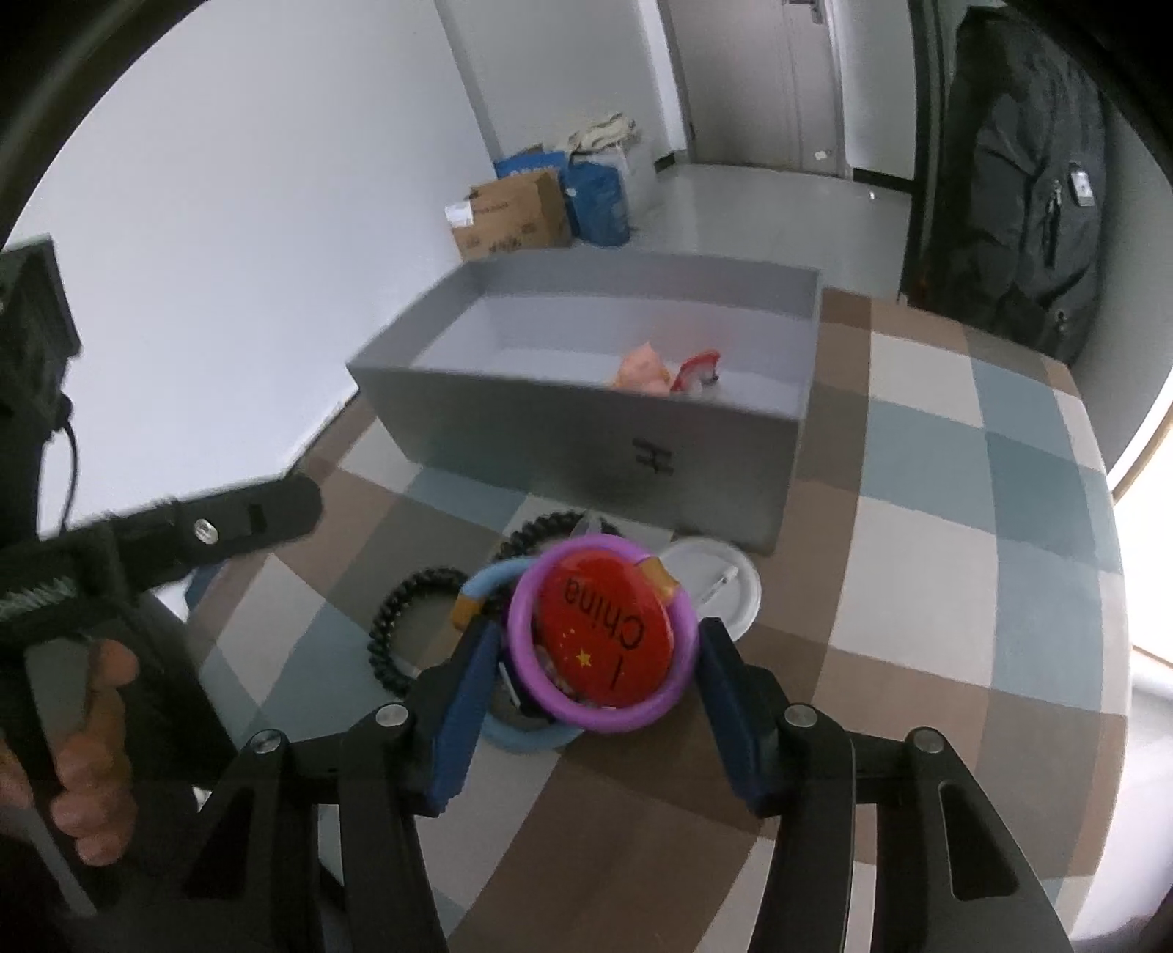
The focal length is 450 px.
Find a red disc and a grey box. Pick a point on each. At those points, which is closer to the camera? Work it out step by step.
Red disc: pixel (605, 630), depth ≈ 11.0 cm
Grey box: pixel (490, 378), depth ≈ 13.5 cm
Comparison: 11.0 < 13.5
Closer: red disc
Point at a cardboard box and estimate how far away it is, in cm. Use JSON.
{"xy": [511, 213], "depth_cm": 90.3}
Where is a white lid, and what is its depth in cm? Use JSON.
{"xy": [698, 564], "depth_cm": 15.0}
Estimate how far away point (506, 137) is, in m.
1.04
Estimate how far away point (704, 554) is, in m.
0.15
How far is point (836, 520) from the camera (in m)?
0.15
